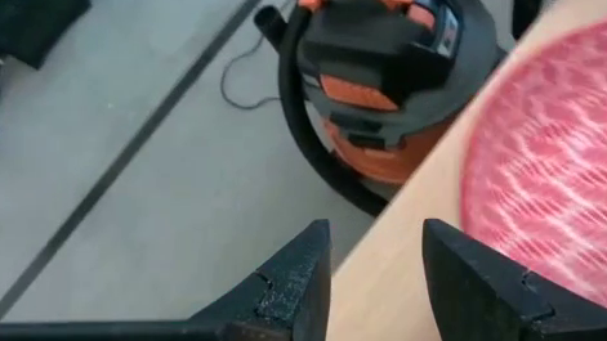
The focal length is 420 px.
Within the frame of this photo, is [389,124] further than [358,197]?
No

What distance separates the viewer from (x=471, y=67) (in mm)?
826

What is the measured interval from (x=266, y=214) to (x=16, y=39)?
1561 millimetres

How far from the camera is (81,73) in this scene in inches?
78.35

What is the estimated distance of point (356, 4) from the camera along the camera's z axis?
812 mm

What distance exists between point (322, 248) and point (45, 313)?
1842mm

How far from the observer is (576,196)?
194 mm

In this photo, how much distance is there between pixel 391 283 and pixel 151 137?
5.293 feet

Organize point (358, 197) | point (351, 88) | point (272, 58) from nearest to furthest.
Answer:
point (351, 88) < point (358, 197) < point (272, 58)

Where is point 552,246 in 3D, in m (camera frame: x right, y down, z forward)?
(0.119, 0.036, 0.189)

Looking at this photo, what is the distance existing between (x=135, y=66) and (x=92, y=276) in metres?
0.888

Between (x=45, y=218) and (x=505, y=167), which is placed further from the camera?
(x=45, y=218)

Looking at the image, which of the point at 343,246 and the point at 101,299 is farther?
the point at 101,299

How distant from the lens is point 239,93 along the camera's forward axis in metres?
1.598

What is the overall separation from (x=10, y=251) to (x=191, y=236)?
853mm

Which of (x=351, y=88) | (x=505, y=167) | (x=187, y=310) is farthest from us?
(x=187, y=310)

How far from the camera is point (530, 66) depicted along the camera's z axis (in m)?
0.227

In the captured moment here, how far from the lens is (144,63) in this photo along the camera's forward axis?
1849 millimetres

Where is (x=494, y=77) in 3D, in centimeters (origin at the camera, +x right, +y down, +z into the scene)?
(11.6, -5.6, 24.3)

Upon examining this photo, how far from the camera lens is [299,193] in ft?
4.474

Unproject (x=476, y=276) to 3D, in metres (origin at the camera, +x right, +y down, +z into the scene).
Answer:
(0.031, 0.019, 0.071)

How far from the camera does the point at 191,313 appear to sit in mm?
1370

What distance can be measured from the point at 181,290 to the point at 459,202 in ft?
4.384
